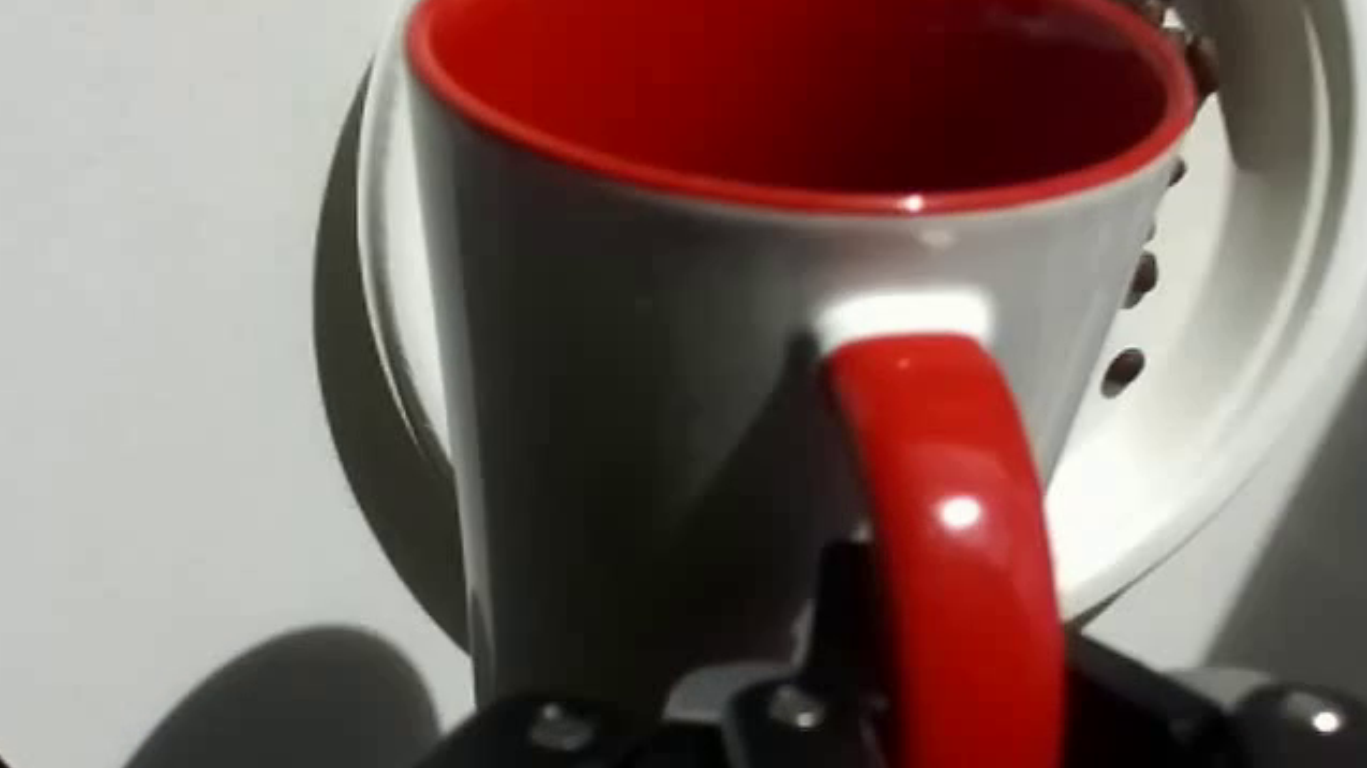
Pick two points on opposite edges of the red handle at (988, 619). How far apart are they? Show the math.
Physical size ≈ 1.4 cm
Opposite edges: (888, 636), (1057, 608)
Size in the image = √((1057 - 888)² + (636 - 608)²) = 171 px
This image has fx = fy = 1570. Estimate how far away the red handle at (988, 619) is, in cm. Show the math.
Depth = focal length × physical size / size in the image = 1570 × 1.4 / 171 = 12.9 cm
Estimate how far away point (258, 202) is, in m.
0.322
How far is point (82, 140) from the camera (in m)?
0.310
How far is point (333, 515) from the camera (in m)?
0.352
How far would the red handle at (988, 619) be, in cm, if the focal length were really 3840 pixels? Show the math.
Depth = focal length × physical size / size in the image = 3840 × 1.4 / 171 = 31.4 cm
